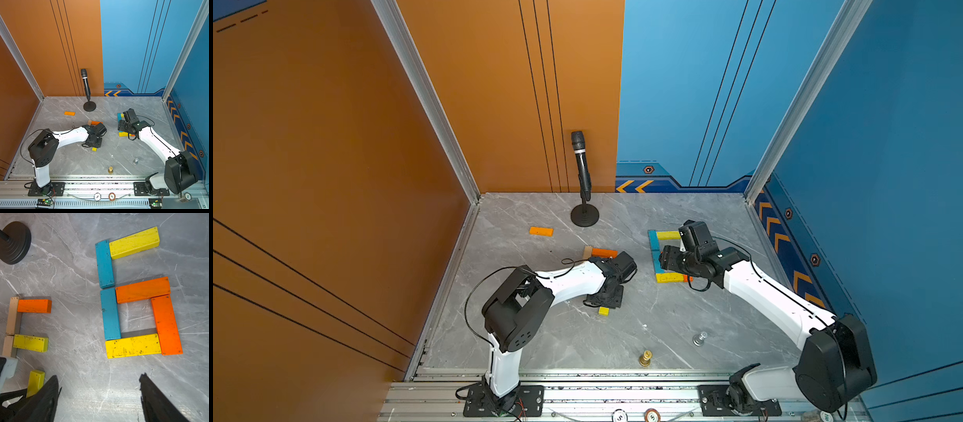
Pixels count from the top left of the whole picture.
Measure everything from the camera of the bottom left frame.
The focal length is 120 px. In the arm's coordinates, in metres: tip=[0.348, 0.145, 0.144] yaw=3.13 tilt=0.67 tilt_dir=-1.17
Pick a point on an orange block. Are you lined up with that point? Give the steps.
Orange block: at (34, 305)
Going straight down, the gripper lands at: (120, 356)
Error right in the image ≈ -0.202 m
Error up in the image ≈ 0.096 m
Image right, in the arm's axes = (cos(yaw), sin(yaw)) = (cos(3.13), sin(3.13)) = (-1.000, 0.012)
Image up, in the arm's axes = (-sin(yaw), cos(yaw)) = (-0.012, -1.000)
Move = error right * image right + error up * image up = -0.202 * (-1.000, 0.012) + 0.096 * (-0.012, -1.000) = (0.201, -0.098) m
Target = tip + move = (0.348, 0.145) + (0.201, -0.098) = (0.549, 0.047) m
Length of the move = sqrt(0.201^2 + (-0.098)^2) = 0.224 m
Lined up (within 0.02 m)? 0.224 >= 0.02, so no
